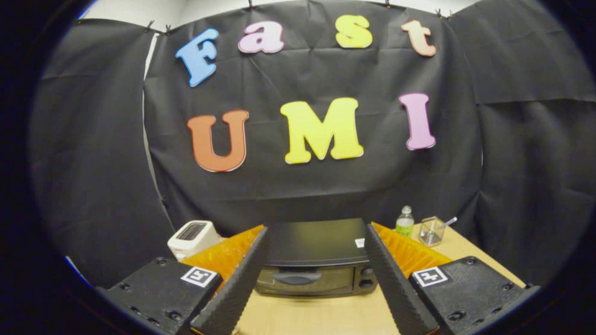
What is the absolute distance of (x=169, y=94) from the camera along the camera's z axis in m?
0.865

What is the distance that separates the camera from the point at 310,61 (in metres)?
0.835

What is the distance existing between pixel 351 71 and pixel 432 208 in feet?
3.043

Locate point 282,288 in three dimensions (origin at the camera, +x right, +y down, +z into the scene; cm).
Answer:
(-5.1, 37.5, 43.8)

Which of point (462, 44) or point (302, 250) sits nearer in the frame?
point (302, 250)

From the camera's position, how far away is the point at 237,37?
2.708 feet

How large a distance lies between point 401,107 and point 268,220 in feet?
2.955

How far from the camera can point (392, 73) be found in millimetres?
827

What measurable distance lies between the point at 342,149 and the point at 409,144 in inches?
13.19

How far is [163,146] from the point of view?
875 millimetres

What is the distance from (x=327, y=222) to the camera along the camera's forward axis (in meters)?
0.583

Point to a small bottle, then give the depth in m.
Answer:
(405, 221), 0.558 m

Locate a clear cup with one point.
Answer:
[432,231]

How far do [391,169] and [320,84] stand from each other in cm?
57.3

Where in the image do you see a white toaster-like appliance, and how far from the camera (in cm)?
(193, 237), 57.8 cm

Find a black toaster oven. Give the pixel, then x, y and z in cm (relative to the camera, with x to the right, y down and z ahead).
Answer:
[314,260], at (3.1, 24.3, 40.4)

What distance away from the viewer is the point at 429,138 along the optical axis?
0.827 m

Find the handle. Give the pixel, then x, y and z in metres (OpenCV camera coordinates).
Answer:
(298, 278), at (-0.008, 0.284, 0.377)

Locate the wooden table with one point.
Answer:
[314,320]

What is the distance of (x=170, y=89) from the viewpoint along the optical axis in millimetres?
863

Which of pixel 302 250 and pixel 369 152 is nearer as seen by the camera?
pixel 302 250

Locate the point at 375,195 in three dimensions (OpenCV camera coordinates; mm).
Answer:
(359, 156, 873)
